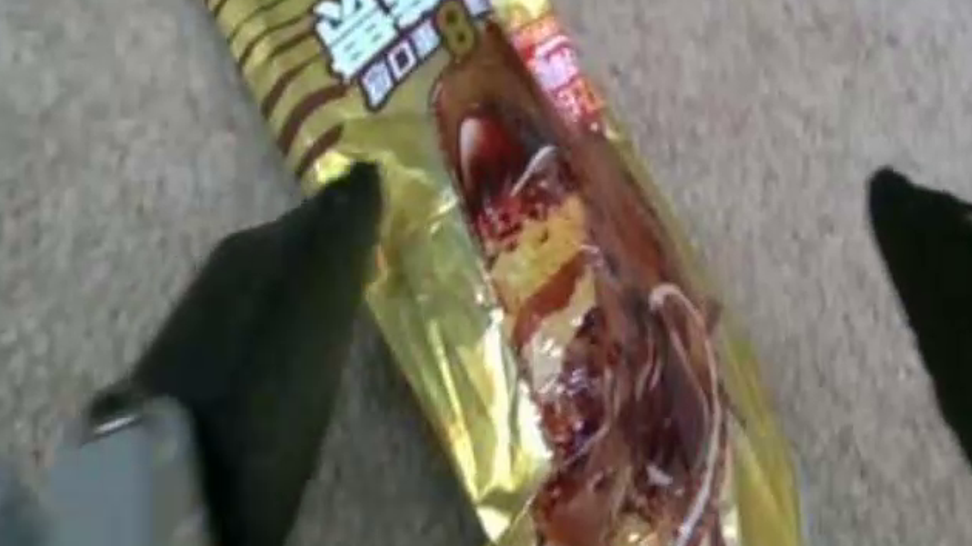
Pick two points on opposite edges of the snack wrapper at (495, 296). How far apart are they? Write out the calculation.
Actual size ≈ 5.8 cm
Edge pixels: (387, 342), (670, 222)
Apparent size = √((670 - 387)² + (342 - 222)²) = 307 px
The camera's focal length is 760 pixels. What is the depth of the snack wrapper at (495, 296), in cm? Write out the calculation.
Distance from the camera = focal length × actual size / apparent size = 760 × 5.8 / 307 = 14.4 cm
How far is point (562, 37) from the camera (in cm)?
16.1
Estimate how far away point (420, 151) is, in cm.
14.4
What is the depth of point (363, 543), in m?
0.131
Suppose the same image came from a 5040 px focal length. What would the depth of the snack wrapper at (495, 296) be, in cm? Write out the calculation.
Distance from the camera = focal length × actual size / apparent size = 5040 × 5.8 / 307 = 95.2 cm
